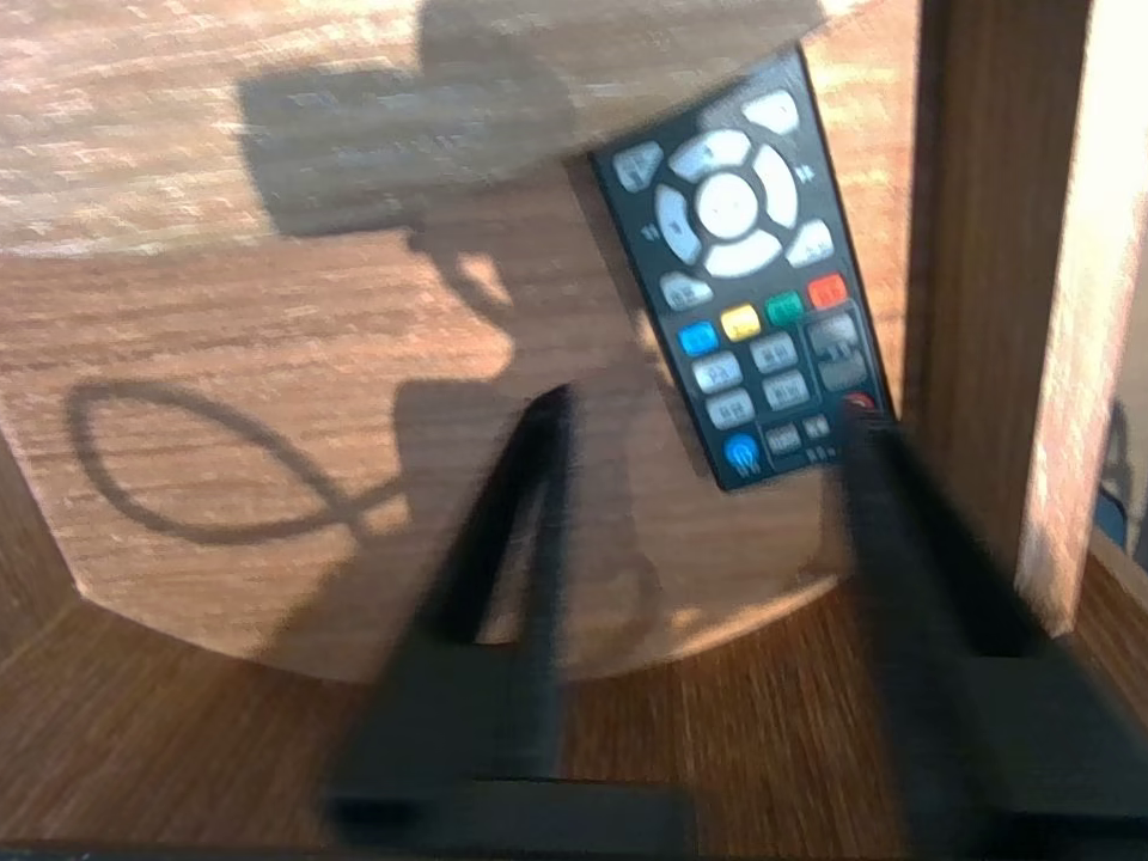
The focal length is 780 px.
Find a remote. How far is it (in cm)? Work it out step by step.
Position in the image: (745, 276)
Endpoints: (649, 317), (851, 239)
Size in the image = sqrt((851 - 649)^2 + (317 - 239)^2) = 217 px
Real size: about 4.9 cm
Distance from the camera = focal length * real size / size in the image = 780 * 4.9 / 217 = 17.6 cm
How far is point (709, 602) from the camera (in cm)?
23.0
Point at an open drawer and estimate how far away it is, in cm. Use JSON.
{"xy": [178, 360], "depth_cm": 20.4}
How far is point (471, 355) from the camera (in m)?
0.204
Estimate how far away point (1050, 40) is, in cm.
13.3
